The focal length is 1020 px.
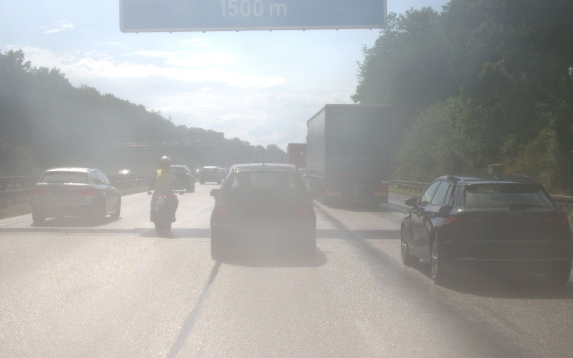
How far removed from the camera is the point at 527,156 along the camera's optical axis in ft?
177

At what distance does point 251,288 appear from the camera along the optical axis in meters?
12.9

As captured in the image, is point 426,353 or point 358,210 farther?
point 358,210

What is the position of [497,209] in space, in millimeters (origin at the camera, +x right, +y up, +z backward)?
(2603, -418, -12534)

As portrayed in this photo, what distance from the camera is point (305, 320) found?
33.4 ft

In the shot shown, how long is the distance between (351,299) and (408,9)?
1991 cm

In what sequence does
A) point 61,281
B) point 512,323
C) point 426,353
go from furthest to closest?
1. point 61,281
2. point 512,323
3. point 426,353

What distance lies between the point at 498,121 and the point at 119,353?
57.2m

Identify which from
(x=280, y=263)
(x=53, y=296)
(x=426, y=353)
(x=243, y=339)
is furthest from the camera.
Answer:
(x=280, y=263)

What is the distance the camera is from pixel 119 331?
9.34 meters

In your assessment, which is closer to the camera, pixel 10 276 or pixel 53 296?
pixel 53 296

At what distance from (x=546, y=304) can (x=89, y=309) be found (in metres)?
5.08

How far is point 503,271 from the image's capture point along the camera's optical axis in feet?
41.0

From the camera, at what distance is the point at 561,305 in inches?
451

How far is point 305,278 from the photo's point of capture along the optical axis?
14162 mm

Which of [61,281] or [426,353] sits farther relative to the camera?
[61,281]

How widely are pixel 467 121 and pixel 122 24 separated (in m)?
39.2

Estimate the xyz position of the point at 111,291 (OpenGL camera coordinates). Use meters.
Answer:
(-2.08, -1.38, -12.28)

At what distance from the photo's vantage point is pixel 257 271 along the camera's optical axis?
15166 mm

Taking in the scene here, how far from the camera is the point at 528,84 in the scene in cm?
5695

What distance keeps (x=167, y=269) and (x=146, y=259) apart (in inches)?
57.4

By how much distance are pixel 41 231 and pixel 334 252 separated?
319 inches

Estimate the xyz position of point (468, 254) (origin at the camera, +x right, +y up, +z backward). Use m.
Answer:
(2.25, -0.96, -12.47)
